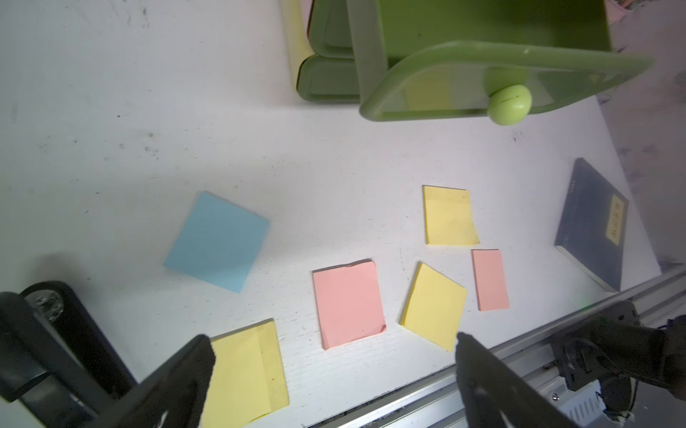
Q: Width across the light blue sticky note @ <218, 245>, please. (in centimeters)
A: 7.6
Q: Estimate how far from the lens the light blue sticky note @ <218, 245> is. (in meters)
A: 0.250
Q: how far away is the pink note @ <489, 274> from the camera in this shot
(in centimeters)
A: 34.2
